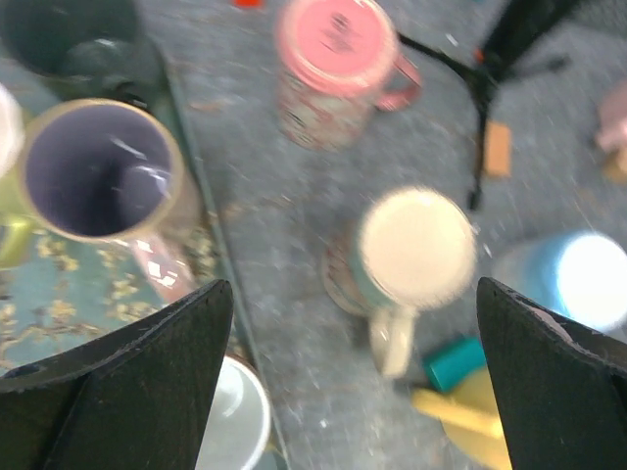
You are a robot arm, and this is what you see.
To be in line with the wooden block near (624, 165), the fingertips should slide 28.0 centimetres right.
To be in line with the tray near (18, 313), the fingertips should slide 26.0 centimetres left.
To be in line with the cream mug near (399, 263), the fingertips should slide 2.7 centimetres right.
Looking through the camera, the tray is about 32.3 centimetres away.
